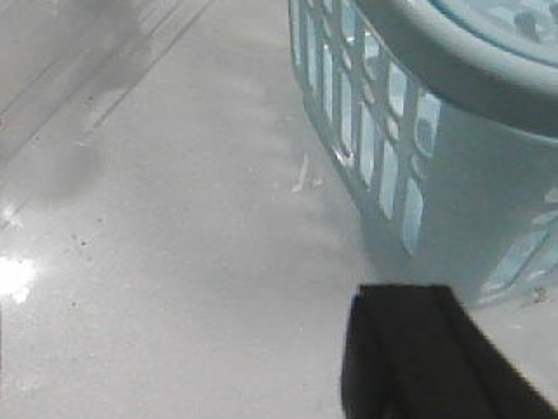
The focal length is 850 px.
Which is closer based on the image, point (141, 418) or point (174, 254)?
point (141, 418)

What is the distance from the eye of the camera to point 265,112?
0.446 metres

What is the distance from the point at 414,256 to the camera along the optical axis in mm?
365

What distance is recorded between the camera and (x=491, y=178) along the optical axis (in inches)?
11.19

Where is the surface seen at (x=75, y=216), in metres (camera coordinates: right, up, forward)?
(-0.098, -0.004, 0.407)

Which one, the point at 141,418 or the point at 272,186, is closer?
the point at 141,418

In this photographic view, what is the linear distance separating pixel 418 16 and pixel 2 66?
0.299m

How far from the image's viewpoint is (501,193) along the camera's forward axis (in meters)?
0.290

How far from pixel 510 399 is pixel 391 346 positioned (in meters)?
0.014

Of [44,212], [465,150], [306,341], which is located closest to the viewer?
[465,150]

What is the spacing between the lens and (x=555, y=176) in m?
0.277

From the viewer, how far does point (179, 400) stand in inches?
14.21

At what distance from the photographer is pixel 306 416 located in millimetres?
361

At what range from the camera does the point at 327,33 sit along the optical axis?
358mm

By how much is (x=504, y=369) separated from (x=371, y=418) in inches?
0.64

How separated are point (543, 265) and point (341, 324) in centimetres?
8.6

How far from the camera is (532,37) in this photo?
470 mm

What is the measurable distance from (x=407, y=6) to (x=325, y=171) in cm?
20.0

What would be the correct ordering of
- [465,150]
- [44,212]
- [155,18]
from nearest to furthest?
[465,150] < [44,212] < [155,18]

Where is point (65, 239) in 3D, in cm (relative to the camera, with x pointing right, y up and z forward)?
(-10.1, -1.4, 40.0)

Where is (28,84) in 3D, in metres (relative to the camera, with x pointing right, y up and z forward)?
(-0.136, 0.068, 0.451)

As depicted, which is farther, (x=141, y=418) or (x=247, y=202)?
(x=247, y=202)

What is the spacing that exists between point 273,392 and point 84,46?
8.81 inches
